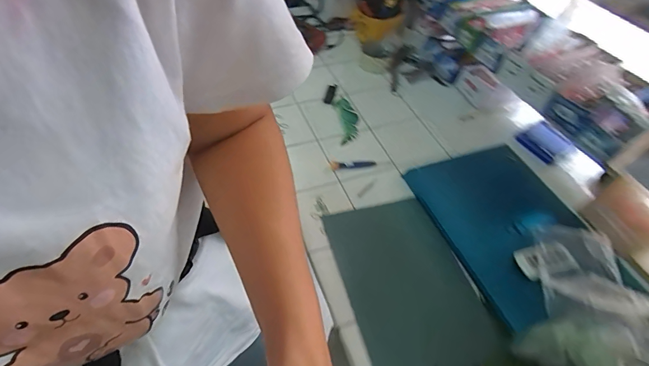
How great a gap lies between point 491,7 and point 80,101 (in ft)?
2.985

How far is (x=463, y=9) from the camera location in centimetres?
82.8

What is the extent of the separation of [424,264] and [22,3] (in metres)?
0.583

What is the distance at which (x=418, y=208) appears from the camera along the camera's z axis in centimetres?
67.3

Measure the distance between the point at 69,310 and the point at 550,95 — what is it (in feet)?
2.440

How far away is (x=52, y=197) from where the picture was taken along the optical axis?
163 mm

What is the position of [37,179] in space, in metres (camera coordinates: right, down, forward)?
(-0.123, -0.002, 0.157)

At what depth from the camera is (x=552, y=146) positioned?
2.592 ft

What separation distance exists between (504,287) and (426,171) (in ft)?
0.794

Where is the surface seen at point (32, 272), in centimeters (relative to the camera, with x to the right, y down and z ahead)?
(-13.3, 4.1, 16.8)

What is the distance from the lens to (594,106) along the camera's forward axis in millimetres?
654

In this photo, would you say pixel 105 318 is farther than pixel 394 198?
No

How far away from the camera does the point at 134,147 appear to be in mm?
181

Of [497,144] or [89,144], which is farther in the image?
[497,144]

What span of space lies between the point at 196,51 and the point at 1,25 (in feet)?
0.309

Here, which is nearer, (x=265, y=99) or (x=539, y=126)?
(x=265, y=99)

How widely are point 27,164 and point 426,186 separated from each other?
0.629 meters

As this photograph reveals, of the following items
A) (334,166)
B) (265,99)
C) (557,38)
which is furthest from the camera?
(557,38)

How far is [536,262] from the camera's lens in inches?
22.97

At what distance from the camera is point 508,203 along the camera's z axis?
26.67 inches

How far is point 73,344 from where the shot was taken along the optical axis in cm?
21.1

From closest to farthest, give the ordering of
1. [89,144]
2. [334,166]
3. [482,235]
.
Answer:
[89,144], [482,235], [334,166]

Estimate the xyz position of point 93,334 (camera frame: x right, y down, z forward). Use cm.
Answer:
(-13.4, 8.8, 21.7)
